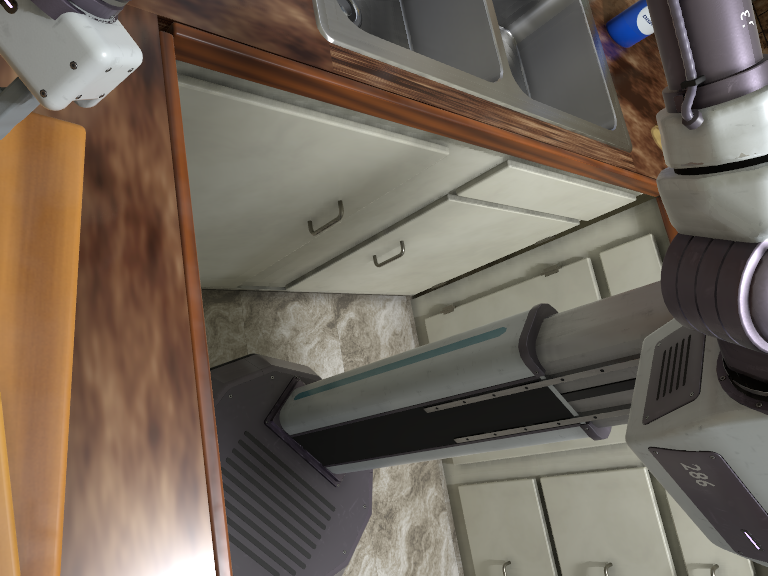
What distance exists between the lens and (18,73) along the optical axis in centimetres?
33.5

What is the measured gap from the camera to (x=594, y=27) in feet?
4.515

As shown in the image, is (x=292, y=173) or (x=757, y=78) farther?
(x=292, y=173)

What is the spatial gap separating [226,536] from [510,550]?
1.402 meters

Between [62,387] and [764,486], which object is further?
[764,486]

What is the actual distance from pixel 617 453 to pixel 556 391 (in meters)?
0.774

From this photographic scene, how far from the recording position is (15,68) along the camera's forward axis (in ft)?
1.097

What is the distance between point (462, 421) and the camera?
3.303 ft

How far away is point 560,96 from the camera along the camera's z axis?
1397mm

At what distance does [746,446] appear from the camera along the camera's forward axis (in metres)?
0.515

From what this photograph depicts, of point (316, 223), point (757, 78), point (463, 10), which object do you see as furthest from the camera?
point (316, 223)

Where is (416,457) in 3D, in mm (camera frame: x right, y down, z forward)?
(60, 314, 1148)

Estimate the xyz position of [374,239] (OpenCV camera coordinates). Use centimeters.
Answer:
(-2.2, -11.0, 140.9)

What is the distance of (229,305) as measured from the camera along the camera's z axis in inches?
63.56

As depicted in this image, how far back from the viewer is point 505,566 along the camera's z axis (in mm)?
1695

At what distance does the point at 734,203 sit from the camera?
0.420 metres

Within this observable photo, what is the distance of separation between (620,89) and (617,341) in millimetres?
828

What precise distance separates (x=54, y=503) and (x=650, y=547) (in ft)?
4.575

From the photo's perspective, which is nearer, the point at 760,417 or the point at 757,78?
the point at 757,78

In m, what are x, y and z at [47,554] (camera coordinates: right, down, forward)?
(-0.213, 0.169, 0.393)

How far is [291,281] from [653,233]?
91.4cm

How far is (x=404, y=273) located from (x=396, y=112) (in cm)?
89.8

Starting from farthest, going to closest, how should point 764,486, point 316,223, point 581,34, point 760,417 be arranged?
point 581,34, point 316,223, point 764,486, point 760,417
